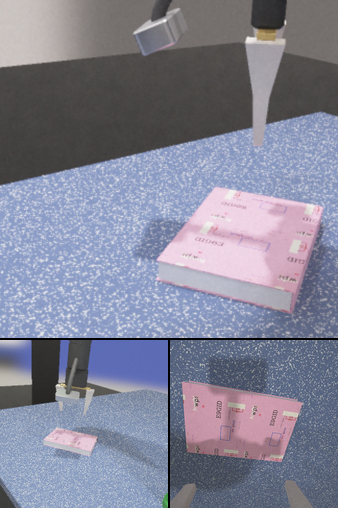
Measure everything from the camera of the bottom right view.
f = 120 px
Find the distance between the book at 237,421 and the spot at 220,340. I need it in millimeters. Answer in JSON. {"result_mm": 123}
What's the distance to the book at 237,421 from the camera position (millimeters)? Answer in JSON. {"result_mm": 197}
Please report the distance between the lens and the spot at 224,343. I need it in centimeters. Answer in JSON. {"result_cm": 16.7}
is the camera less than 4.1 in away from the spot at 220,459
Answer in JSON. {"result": false}
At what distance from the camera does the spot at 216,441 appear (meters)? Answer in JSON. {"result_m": 0.210}
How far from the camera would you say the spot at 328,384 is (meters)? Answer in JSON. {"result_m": 0.199}
